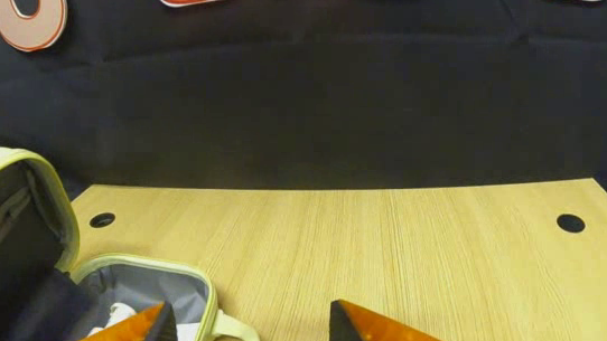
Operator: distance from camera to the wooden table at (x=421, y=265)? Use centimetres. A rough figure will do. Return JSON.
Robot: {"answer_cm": 46}
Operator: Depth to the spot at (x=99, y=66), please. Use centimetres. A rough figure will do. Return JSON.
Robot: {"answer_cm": 49}
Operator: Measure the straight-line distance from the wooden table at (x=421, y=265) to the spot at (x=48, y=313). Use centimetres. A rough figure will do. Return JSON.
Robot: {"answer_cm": 47}
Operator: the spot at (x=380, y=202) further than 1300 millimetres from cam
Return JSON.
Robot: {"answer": false}
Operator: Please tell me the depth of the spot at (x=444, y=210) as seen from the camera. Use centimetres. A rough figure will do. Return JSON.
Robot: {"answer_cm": 55}
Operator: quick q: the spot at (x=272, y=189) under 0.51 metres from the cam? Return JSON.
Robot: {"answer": false}
